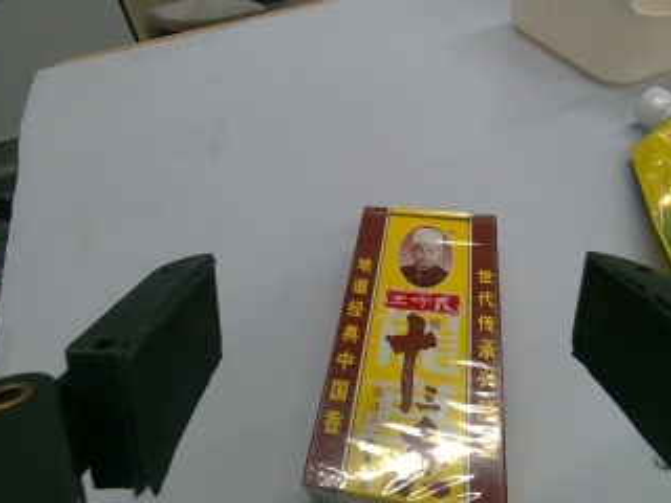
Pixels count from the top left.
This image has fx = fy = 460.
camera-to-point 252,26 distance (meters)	0.406
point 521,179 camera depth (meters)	0.245
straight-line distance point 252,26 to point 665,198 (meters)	0.350
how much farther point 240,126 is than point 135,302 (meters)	0.225
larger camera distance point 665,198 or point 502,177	point 502,177
